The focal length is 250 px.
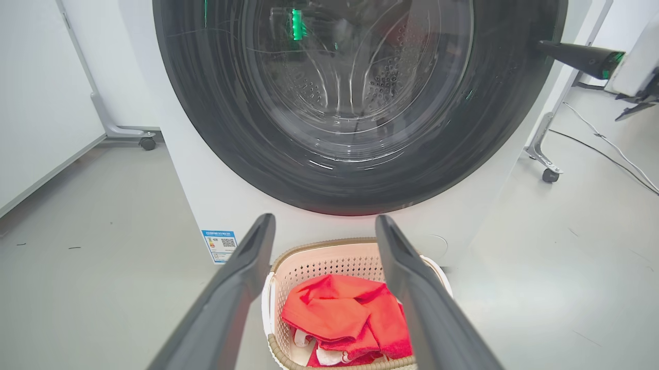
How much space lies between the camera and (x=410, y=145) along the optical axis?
0.396m

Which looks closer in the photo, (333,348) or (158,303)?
(333,348)

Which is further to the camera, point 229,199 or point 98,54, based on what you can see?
point 98,54

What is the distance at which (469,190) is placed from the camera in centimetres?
46.0

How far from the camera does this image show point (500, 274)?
61.7 centimetres

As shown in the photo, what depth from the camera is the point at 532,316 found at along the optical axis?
53.0 centimetres

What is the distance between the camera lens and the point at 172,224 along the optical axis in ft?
2.325

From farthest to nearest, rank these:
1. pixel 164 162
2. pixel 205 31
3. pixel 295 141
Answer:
pixel 164 162 → pixel 295 141 → pixel 205 31

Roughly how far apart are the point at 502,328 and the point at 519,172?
74.6 centimetres

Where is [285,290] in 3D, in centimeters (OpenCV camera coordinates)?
(-8.0, 20.2, 46.6)

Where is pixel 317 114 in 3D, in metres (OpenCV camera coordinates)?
(-0.019, -0.111, 0.427)

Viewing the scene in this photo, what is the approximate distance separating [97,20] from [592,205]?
1.748m

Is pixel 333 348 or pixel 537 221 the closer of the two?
pixel 333 348

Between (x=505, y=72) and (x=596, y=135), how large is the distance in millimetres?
1806

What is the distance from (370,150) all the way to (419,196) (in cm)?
10.8

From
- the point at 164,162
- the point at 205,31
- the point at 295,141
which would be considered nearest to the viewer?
the point at 205,31

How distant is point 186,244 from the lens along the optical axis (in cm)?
65.1

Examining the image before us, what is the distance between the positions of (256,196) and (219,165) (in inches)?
3.36

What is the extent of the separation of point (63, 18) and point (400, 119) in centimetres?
104.3

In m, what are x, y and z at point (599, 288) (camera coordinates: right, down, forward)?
(0.666, 0.265, 0.592)

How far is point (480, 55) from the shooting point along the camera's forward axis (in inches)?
12.52

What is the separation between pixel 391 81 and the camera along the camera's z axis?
39.1 cm

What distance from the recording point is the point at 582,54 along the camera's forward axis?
0.722 ft
